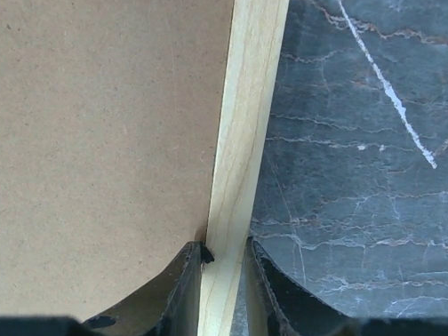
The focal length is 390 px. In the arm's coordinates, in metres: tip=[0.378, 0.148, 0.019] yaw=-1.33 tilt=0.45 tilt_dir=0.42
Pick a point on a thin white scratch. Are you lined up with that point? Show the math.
Thin white scratch: pixel (352, 28)
Spot straight below the gripper: (222, 245)
Gap right in the picture ~ 0.040 m
Gap up in the picture ~ 0.079 m
Picture right, in the arm's axes = (cos(yaw), sin(yaw)) = (cos(-1.33), sin(-1.33)) = (0.238, -0.971)
Picture up, in the arm's axes = (-sin(yaw), cos(yaw)) = (0.971, 0.238)
Move = gap right * picture right + gap up * picture up = 0.040 * (0.238, -0.971) + 0.079 * (0.971, 0.238) = (0.086, -0.020) m
Goal = tip + move = (0.378, 0.148) + (0.086, -0.020) = (0.464, 0.128) m
Distance to move = sqrt(0.086**2 + (-0.020)**2) = 0.088 m
Lined up (within 0.02 m)? 0.088 >= 0.02, so no
